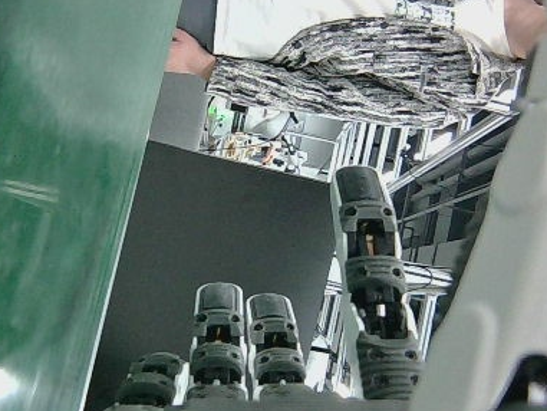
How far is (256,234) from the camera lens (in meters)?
0.59

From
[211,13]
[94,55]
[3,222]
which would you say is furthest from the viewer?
[211,13]

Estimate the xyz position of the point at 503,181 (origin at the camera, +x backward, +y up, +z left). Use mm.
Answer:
(-87, 3, -29)

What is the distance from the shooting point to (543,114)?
85 mm

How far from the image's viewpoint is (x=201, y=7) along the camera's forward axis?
1.28m

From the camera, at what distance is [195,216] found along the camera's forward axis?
59.6 cm

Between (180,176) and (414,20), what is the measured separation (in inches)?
34.62

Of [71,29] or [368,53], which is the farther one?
[368,53]

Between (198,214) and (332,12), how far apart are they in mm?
815

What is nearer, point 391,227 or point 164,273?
point 391,227

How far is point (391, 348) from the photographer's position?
180 mm

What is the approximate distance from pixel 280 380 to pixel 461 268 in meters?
0.15

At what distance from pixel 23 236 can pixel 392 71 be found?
1249 millimetres

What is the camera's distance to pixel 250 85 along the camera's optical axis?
131.4 cm

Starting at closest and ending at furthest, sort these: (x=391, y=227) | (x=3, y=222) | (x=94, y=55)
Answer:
(x=3, y=222) → (x=94, y=55) → (x=391, y=227)

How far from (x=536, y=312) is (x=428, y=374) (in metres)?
0.02

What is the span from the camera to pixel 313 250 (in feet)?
1.92

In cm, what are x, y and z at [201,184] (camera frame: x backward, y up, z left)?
(-59.2, 1.9, 6.4)

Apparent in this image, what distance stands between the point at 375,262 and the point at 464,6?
50.30 inches

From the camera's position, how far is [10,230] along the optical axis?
13.6cm

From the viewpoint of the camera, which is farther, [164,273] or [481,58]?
[481,58]

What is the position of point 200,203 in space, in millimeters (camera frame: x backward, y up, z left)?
(-594, 2, 66)

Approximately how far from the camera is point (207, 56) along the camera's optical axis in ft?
4.29
